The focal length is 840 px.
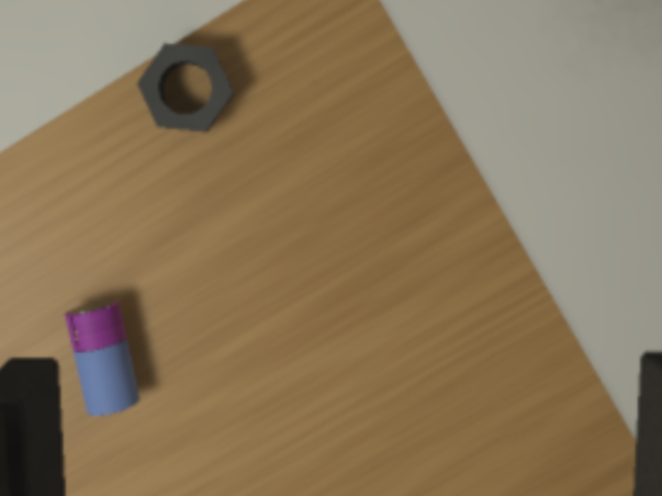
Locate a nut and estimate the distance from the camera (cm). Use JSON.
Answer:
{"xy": [156, 86], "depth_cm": 37.6}

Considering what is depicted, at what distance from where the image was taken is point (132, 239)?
405mm

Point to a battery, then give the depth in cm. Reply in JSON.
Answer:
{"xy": [103, 358], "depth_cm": 38.6}

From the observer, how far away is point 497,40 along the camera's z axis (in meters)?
0.407

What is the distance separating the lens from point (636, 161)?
0.421 metres

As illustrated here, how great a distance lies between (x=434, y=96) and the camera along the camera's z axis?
0.407 m

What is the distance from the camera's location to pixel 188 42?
0.395m
